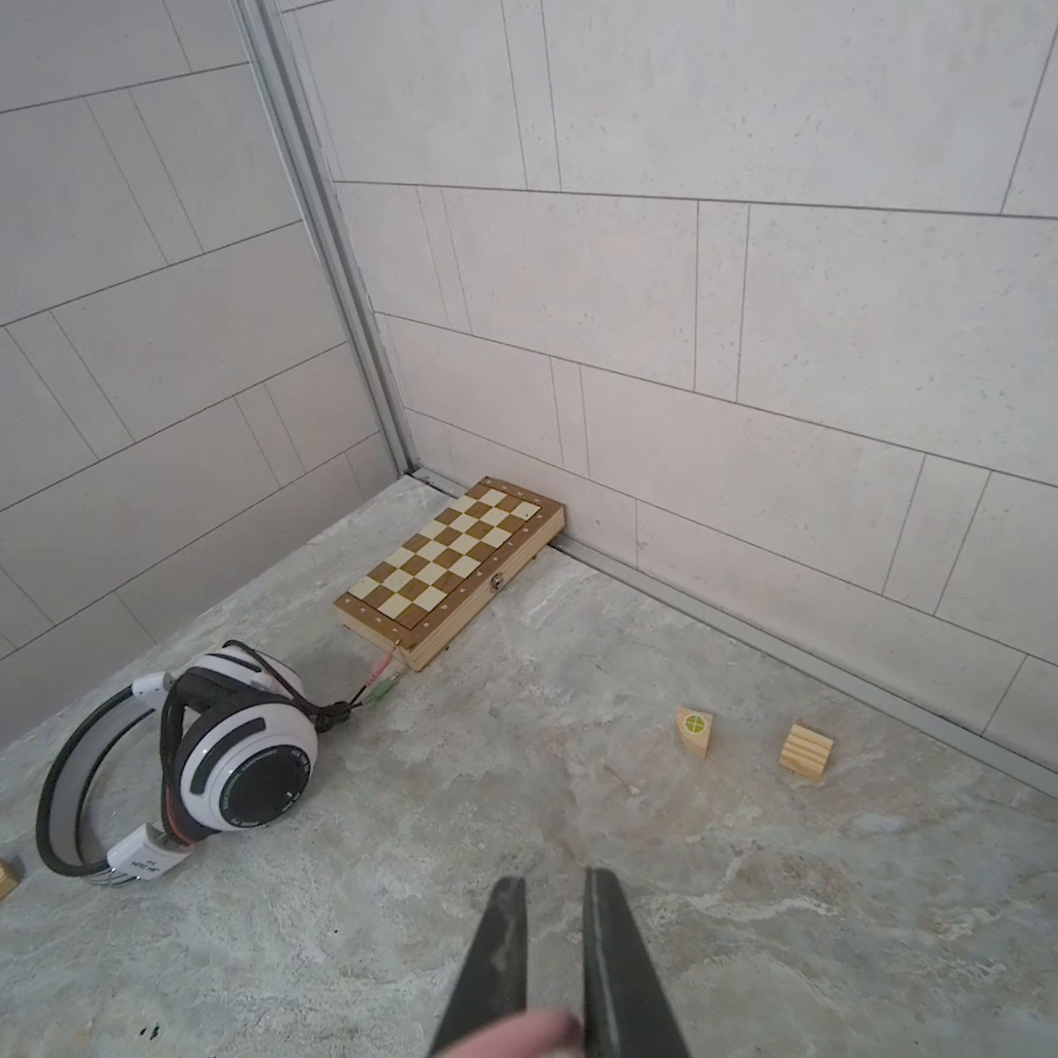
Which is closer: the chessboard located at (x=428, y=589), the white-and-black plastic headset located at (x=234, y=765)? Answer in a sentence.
Comparing the chessboard located at (x=428, y=589) and the white-and-black plastic headset located at (x=234, y=765), the smaller distance from the camera belongs to the white-and-black plastic headset.

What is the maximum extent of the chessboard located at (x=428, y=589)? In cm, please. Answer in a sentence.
The longest visible dimension of the chessboard located at (x=428, y=589) is 24.0 cm.

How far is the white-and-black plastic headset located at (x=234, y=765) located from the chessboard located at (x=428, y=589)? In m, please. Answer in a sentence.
The distance from the white-and-black plastic headset located at (x=234, y=765) to the chessboard located at (x=428, y=589) is 0.235 m.

